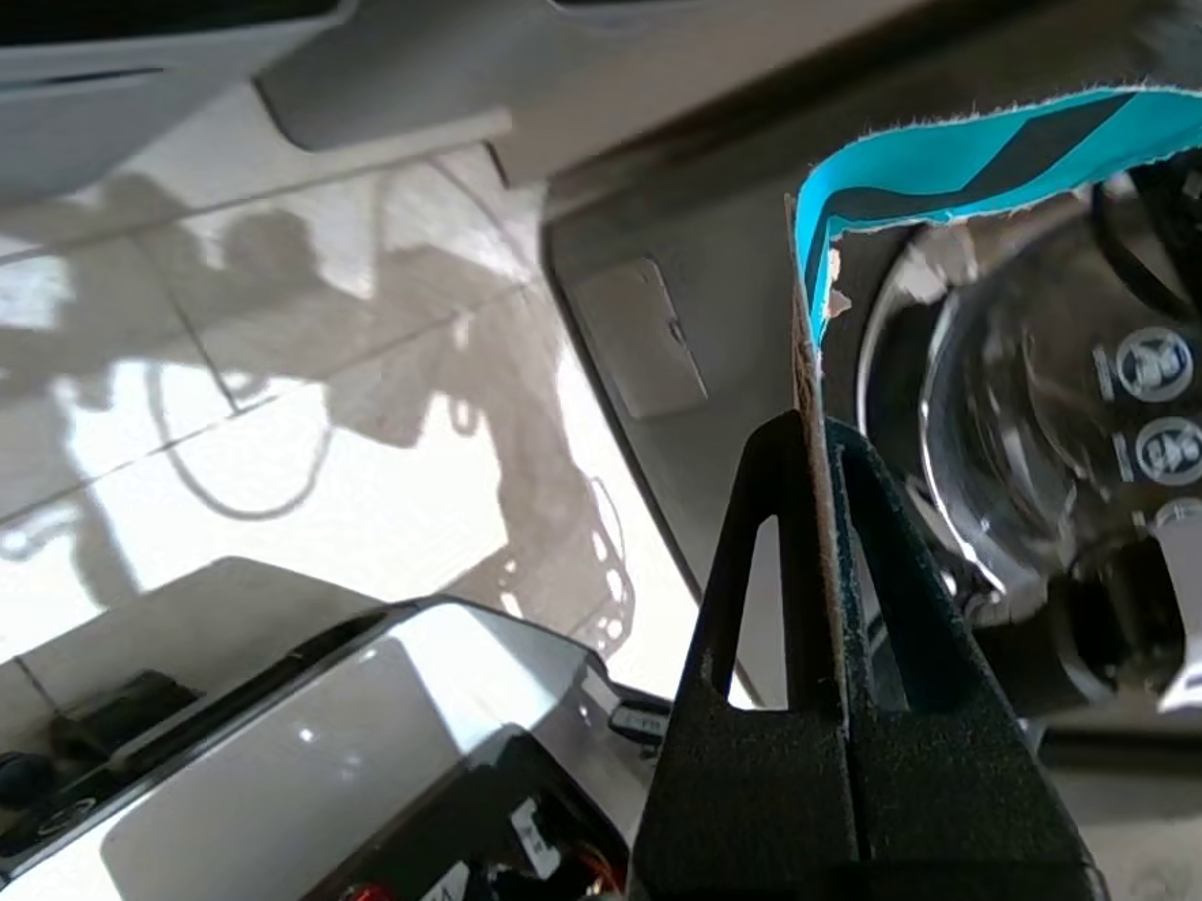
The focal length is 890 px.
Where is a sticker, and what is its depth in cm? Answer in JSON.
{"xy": [1174, 452], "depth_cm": 65.0}
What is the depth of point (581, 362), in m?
1.029
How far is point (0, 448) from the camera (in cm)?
57.9
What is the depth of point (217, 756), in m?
0.435
